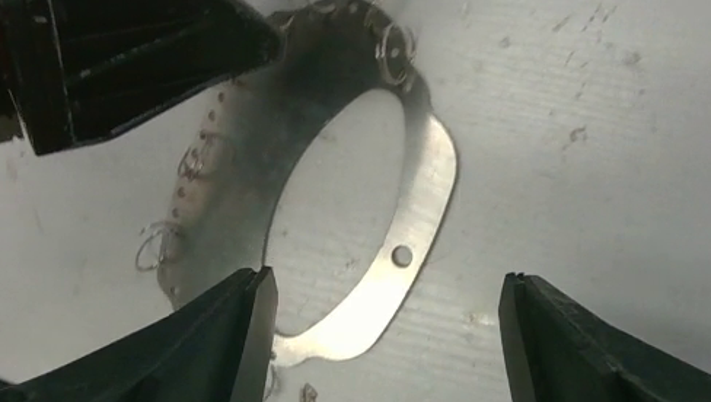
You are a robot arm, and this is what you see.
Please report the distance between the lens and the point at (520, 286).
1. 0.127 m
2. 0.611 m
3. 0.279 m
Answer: 1. 0.127 m
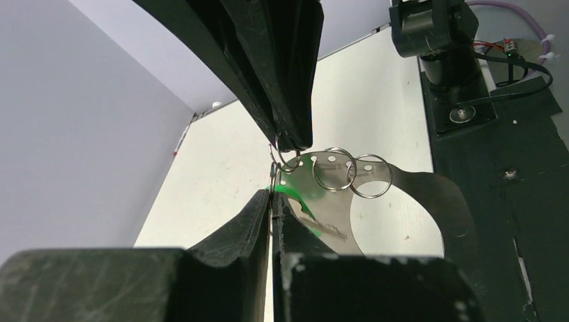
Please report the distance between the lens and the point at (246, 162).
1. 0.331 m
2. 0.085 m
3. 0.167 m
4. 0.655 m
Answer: 4. 0.655 m
